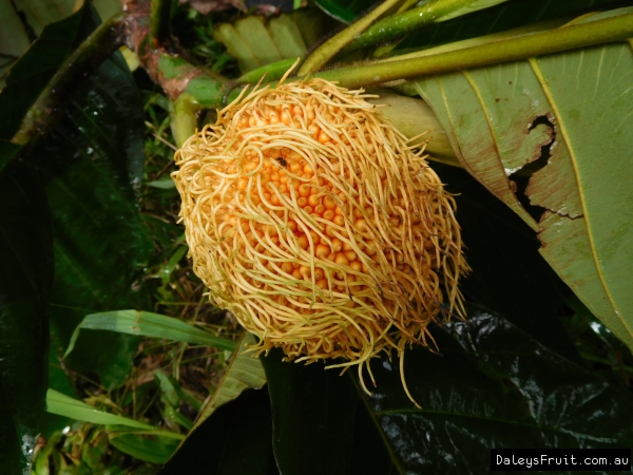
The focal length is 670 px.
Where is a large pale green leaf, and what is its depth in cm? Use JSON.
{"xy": [270, 37], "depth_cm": 30.9}
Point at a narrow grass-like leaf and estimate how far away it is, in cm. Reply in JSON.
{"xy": [149, 327], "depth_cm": 27.8}
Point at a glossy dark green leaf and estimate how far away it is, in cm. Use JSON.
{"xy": [96, 216], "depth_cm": 30.4}
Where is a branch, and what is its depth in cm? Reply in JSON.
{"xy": [71, 76], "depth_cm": 29.8}
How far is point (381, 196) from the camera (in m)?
0.21
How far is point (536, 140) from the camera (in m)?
0.21
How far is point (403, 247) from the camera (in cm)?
21.7
